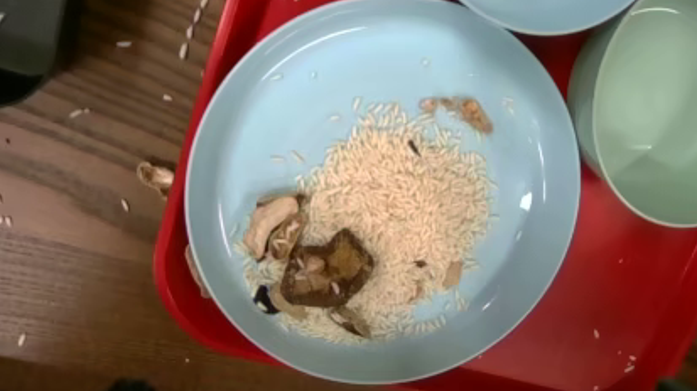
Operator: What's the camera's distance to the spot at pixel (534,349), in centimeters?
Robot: around 30.5 cm
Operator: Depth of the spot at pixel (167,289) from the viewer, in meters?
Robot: around 0.253 m
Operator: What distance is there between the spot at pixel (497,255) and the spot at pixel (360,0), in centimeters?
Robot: around 14.5 cm
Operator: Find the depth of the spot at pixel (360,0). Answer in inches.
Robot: around 8.9 in
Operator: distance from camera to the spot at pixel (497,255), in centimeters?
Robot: around 28.3 cm
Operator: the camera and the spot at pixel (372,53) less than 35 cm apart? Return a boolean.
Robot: true
